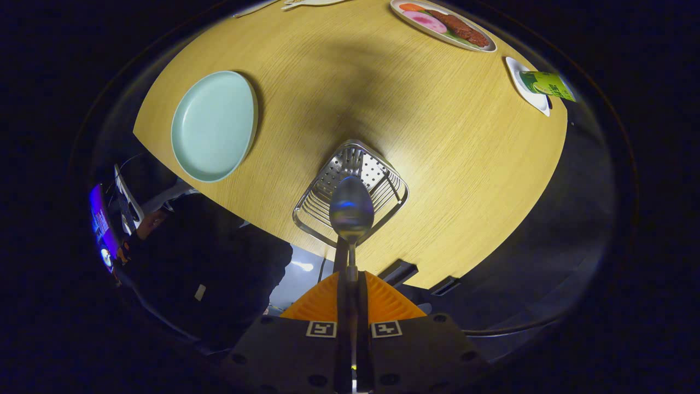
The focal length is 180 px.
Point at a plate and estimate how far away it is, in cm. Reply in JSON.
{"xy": [208, 156], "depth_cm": 22.0}
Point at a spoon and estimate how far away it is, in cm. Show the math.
Location: (351, 201)
Edges: (333, 228), (370, 228)
Span in pixels = 370 - 333 = 37 px
True span ≈ 3.2 cm
Depth = focal length × true span / span in pixels = 180 × 3.2 / 37 = 15.6 cm
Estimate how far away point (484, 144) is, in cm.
20.3
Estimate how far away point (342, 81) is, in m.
0.176
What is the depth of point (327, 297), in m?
0.100
